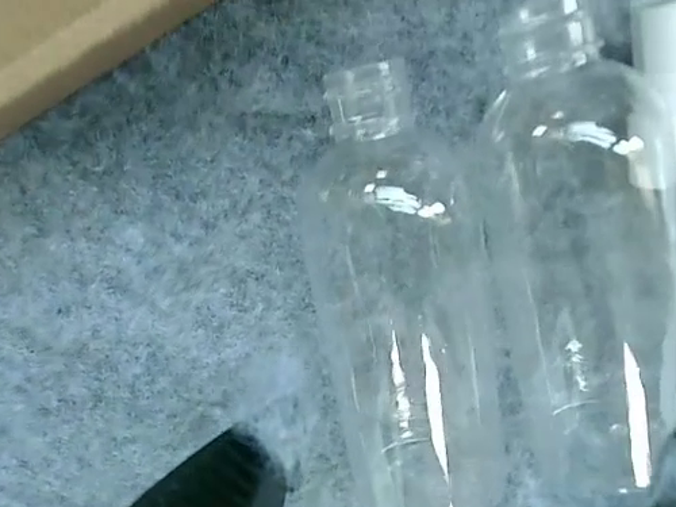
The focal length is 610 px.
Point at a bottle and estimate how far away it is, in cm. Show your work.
Location: (394, 239)
Opposite edges: (319, 316), (484, 281)
Span in pixels = √((484 - 319)² + (316 - 281)²) = 169 px
Real span ≈ 4.8 cm
Distance = focal length · real span / span in pixels = 610 · 4.8 / 169 = 17.3 cm
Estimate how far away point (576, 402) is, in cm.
18.4
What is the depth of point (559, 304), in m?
0.17
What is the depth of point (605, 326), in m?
0.17
